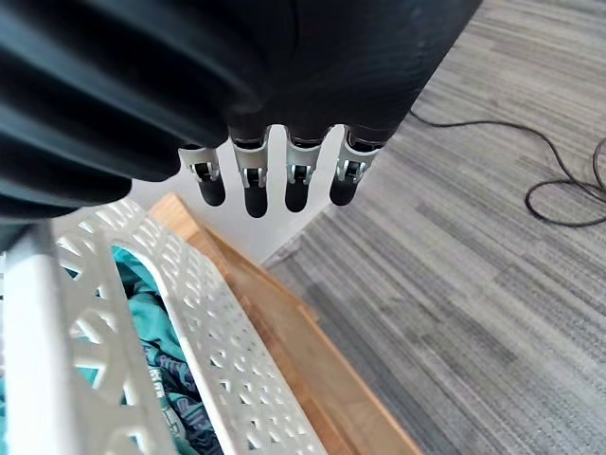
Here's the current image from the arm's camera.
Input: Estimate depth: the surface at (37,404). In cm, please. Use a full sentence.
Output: Measured from the camera, the surface at (37,404) is 7.6 cm away.
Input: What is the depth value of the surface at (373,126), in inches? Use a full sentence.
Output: The range from the camera to the surface at (373,126) is 3.5 in.
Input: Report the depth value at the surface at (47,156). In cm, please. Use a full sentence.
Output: The estimated depth of the surface at (47,156) from the camera is 4.5 cm.
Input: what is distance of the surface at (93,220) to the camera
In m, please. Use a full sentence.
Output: The estimated depth of the surface at (93,220) from the camera is 0.167 m.
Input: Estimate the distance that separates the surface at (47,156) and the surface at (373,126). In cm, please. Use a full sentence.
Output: The direct distance between the surface at (47,156) and the surface at (373,126) works out to 7.9 cm.
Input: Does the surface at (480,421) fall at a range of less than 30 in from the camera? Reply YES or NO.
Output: YES.
